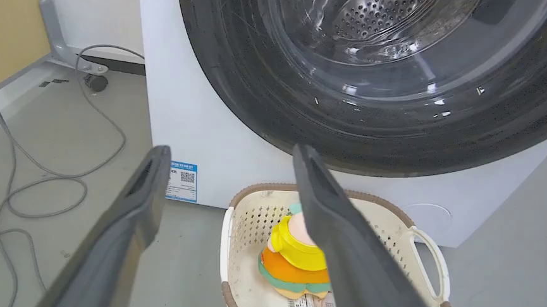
**The big white front-loading washing machine at (158,74) or point (14,218): which one is farther away from the camera?**
Ranking the big white front-loading washing machine at (158,74) and point (14,218) by depth, the farther comes out as point (14,218).

**Point (495,286) or point (400,103): which one is farther away from the camera?**
Ranking point (495,286) and point (400,103) by depth, the farther comes out as point (495,286).

**Point (205,273) or point (487,84): which one is farther away from the camera?**
Ranking point (205,273) and point (487,84) by depth, the farther comes out as point (205,273).

**Point (222,35) or point (67,65): which one is farther away from the camera?**
Ranking point (222,35) and point (67,65) by depth, the farther comes out as point (67,65).

**how far between point (222,35) and the big white front-loading washing machine at (158,74)**
The segment joining point (222,35) and the big white front-loading washing machine at (158,74) has a length of 131 millimetres.

**What's the 3D distance point (400,103) to point (205,273)?**
The estimated distance from point (205,273) to point (400,103) is 429 millimetres.

